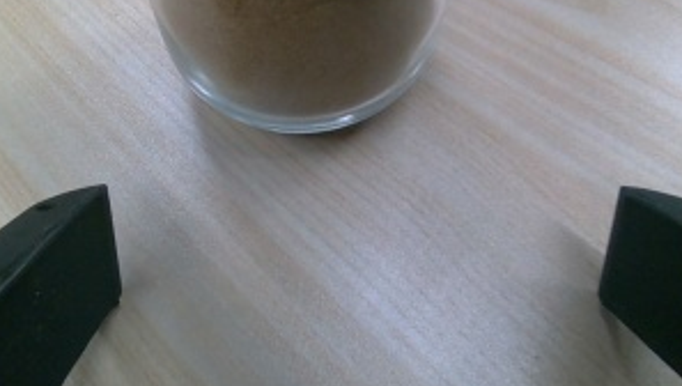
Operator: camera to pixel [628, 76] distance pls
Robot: 16.2 cm.
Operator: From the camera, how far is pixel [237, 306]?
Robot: 13.1 cm.
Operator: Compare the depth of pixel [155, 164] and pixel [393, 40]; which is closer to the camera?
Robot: Pixel [393, 40].
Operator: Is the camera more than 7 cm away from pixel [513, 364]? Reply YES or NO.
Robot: YES.
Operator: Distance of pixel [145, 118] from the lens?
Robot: 15.2 cm.
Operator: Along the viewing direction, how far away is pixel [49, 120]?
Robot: 14.9 cm.
